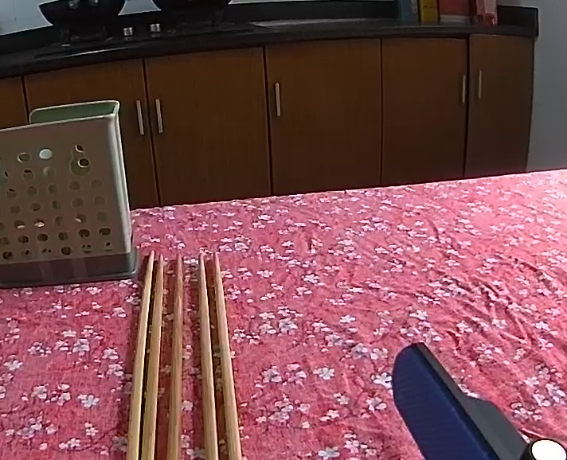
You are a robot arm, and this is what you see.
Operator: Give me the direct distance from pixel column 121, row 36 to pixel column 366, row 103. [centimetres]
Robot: 87.4 cm
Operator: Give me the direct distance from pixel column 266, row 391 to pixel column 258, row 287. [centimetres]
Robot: 12.2 cm
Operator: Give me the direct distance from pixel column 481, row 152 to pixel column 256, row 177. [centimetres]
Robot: 94.2 cm
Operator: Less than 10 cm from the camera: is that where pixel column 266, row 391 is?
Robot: no
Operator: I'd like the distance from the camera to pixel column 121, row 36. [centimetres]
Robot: 151.7 cm
